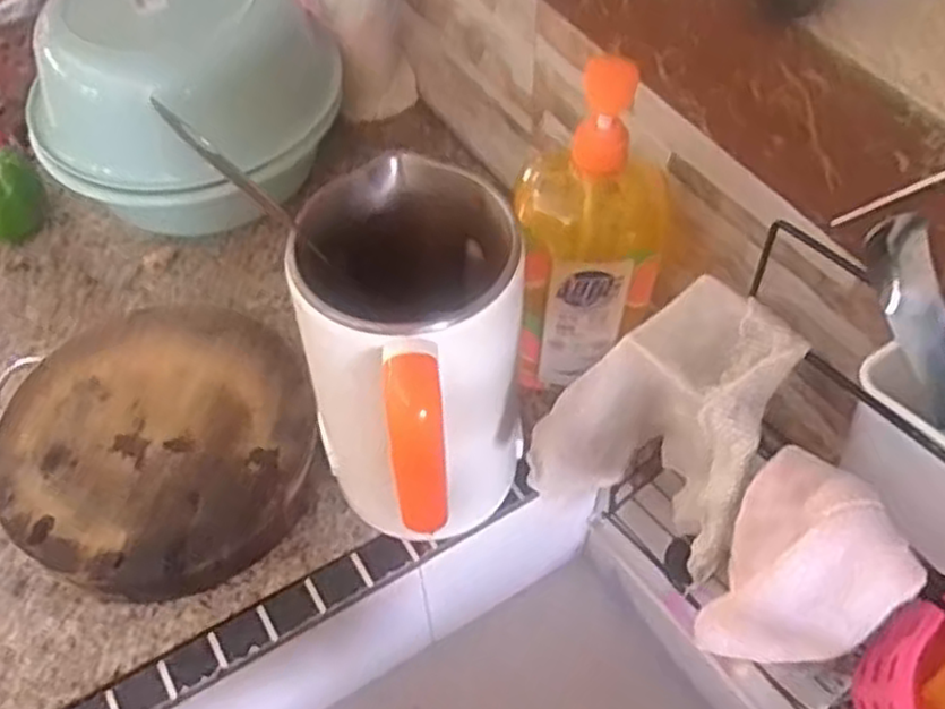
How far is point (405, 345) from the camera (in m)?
0.513
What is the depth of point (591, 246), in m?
0.571
